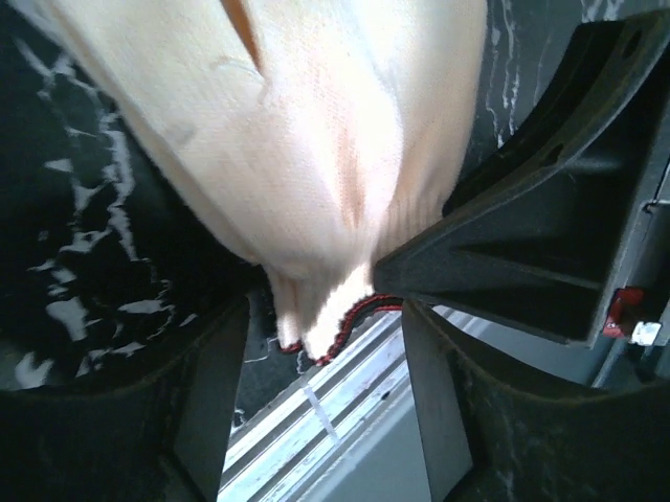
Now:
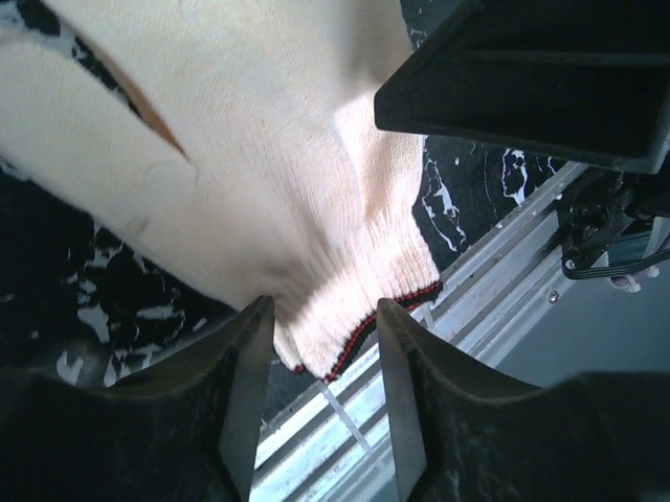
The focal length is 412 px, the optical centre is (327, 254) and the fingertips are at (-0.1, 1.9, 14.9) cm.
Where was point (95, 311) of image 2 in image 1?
[69, 304]
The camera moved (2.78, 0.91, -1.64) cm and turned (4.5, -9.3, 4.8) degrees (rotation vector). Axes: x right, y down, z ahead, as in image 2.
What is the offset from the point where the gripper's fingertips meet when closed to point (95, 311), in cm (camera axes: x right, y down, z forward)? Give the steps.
In image 1: (69, 304)
Lens distortion: small
Without the rotation = (69, 304) rotated by (-4.5, 9.3, -4.8) degrees = (157, 349)
Parallax in x = 157 - 95 = 62 px
Pixels from centre = 157 - 327 = -170 px
Depth = (focal length * move right - pixels from centre * move ahead) / parallax = (412 * 2.78 - (-170) * (-1.64)) / 62 = (1145.36 - 278.8) / 62 = 866.56 / 62 = 14.0 cm
Right of the camera = (x - centre x) * depth / focal length = (95 - 327) * 14.0 / 412 = -7.9 cm
Down from the camera = (y - centre y) * depth / focal length = (311 - 254) * 14.0 / 412 = 1.9 cm
Offset = (right, down, depth) - fingertips = (-7.9, 1.9, 14.0) - (-0.1, 1.9, 14.9) = (-7.8, 0.0, -0.9) cm
Between the fingers? no
